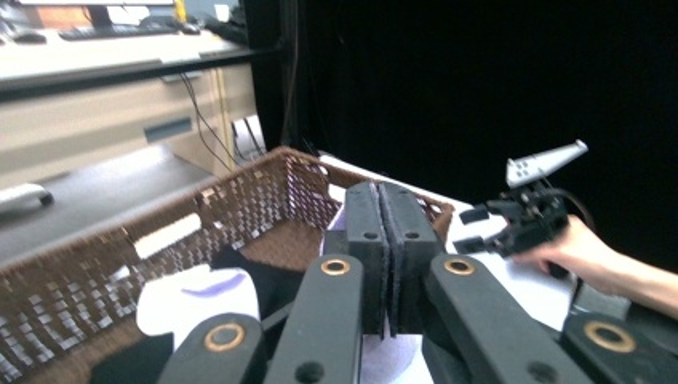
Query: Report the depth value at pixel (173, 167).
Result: Measured from the camera, pixel (173, 167) is 2.1 m away.
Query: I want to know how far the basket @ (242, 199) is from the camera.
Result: The range from the camera to the basket @ (242, 199) is 0.5 m.
